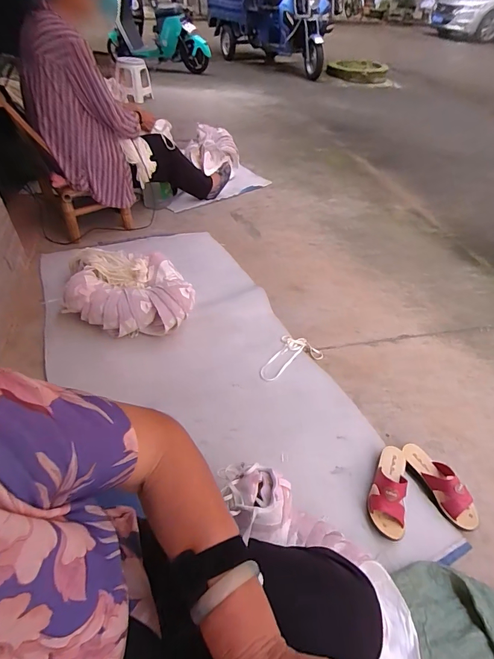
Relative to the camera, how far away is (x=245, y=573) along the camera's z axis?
315 mm

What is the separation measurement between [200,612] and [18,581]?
15.2 centimetres

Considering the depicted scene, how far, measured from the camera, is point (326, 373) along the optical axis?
1.24m

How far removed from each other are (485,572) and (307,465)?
0.46 meters

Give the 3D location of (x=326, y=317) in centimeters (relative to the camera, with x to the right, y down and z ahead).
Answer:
(30.7, -4.8, 143.5)

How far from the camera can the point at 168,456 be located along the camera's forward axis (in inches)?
13.58

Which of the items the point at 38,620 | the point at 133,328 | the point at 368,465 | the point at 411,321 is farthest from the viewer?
the point at 411,321

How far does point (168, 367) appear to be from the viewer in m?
1.18

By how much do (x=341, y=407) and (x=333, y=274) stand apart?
69.6 cm

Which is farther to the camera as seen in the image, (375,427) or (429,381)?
(429,381)

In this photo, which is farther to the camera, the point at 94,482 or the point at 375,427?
the point at 375,427

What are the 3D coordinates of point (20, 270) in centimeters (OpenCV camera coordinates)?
(-84.5, -22.2, 138.2)

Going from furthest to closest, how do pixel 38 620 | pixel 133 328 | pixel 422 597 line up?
1. pixel 133 328
2. pixel 422 597
3. pixel 38 620

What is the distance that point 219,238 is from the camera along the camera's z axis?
69.30 inches

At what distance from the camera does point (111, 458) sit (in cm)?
29.2

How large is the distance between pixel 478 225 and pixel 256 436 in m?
1.91

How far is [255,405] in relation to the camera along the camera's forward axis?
111.9cm

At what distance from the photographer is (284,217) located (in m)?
2.02

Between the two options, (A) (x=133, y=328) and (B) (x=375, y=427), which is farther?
(A) (x=133, y=328)

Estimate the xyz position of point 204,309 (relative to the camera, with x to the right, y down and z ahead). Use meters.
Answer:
(-0.158, -0.073, 1.378)

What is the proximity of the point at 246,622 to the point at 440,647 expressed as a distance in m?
0.73

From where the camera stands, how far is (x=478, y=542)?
0.91 metres

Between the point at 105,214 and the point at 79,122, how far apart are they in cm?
43.7
